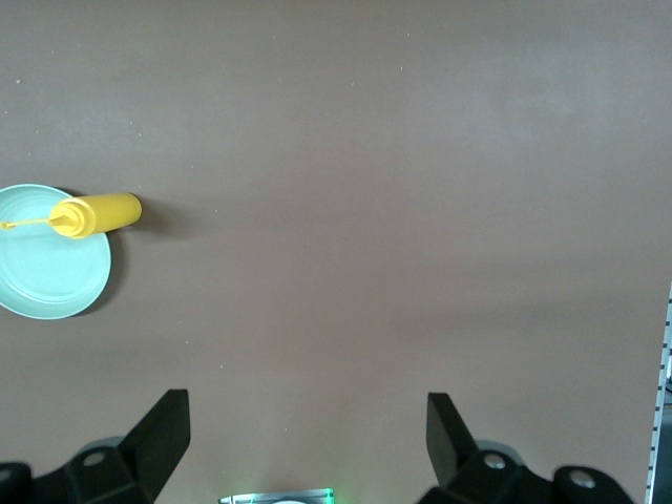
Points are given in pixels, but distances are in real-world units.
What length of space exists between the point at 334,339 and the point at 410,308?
5.13 inches

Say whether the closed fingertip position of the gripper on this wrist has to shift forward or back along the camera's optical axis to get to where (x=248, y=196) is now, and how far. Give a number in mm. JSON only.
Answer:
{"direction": "forward", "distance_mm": 434}

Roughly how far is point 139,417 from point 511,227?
67.2 cm

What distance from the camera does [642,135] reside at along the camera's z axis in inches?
23.99

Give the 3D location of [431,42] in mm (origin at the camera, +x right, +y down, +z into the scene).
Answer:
(130, -298, 569)

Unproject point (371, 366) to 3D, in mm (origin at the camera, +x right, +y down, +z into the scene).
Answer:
(53, 184, 661)

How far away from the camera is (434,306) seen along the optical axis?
2.120 ft

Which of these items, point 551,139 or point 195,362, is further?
point 195,362

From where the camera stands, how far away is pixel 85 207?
462 mm

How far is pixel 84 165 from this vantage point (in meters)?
0.580

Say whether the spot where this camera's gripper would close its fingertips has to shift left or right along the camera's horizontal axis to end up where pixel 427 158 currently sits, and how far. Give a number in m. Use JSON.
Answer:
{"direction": "right", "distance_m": 0.143}

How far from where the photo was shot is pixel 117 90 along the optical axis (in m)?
0.562

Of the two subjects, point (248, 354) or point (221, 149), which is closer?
point (221, 149)

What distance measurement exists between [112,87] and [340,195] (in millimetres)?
352

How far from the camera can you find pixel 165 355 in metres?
0.642

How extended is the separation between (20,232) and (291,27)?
0.491 metres

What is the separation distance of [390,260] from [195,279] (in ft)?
0.980

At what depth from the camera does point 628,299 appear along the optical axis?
0.661 metres

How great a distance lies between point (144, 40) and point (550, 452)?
3.024 feet

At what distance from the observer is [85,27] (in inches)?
21.47

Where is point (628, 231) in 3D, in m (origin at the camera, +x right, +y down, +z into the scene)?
(0.458, -0.035, 0.637)

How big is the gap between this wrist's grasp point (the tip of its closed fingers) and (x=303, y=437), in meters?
0.577

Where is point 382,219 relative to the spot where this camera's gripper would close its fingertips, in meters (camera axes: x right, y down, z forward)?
(0.077, -0.111, 0.452)

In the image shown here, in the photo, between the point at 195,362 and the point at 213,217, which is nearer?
the point at 213,217

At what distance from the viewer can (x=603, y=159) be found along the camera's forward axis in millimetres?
613
